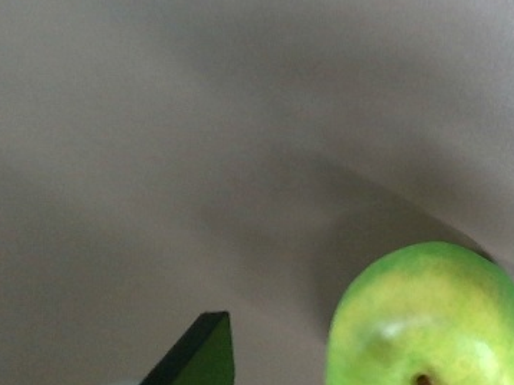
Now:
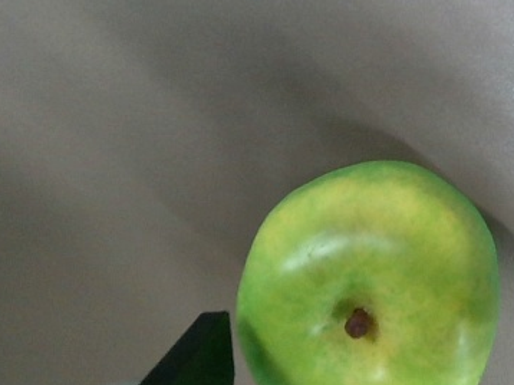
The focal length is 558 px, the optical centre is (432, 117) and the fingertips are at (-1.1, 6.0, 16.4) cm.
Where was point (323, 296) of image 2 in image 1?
[392, 374]
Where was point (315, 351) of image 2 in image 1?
out of view
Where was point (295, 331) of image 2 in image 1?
out of view
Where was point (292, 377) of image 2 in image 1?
out of view
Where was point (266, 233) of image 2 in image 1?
[338, 330]
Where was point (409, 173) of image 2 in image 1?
[441, 258]
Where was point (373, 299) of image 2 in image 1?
[431, 370]
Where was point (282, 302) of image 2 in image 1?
[361, 384]
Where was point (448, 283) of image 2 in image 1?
[487, 349]
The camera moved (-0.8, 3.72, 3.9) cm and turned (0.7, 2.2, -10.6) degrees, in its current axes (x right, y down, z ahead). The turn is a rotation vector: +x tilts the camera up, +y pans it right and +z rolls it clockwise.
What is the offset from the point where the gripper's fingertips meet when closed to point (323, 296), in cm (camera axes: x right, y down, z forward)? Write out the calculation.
Same point in image 1: (392, 374)
Lens distortion: small
Corrected for the turn = (392, 374) rotated by (-0.7, -2.2, 10.6) degrees = (322, 370)
Parallax in y = 370 - 296 = 74 px
Pixels from centre = 370 - 117 = 253 px
Depth = (focal length * move down - pixels from centre * move ahead) / parallax = (558 * 3.72 - 253 * 3.9) / 74 = (2075.76 - 986.7) / 74 = 1089.06 / 74 = 14.7 cm
Right of the camera = (x - centre x) * depth / focal length = (323 - 432) * 14.7 / 558 = -2.9 cm
Down from the camera = (y - centre y) * depth / focal length = (296 - 117) * 14.7 / 558 = 4.7 cm
Offset = (right, down, depth) - fingertips = (-2.9, 4.7, 14.7) - (-1.1, 6.0, 16.4) = (-1.8, -1.3, -1.7) cm
Would the fingertips close on that exact spot? maybe
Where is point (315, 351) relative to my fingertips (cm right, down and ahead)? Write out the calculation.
Same point in image 1: out of view, so can't triangulate
Depth ~ 14.4 cm
Right of the camera = (x - centre x) * depth / focal length = (315 - 432) * 14.4 / 558 = -3.0 cm
Down from the camera = (y - centre y) * depth / focal length = (351 - 117) * 14.4 / 558 = 6.0 cm
Offset = (right, down, depth) - fingertips = (-3.0, 6.0, 14.4) - (-1.1, 6.0, 16.4) = (-1.9, 0.0, -2.0) cm
Would the fingertips close on that exact spot? yes
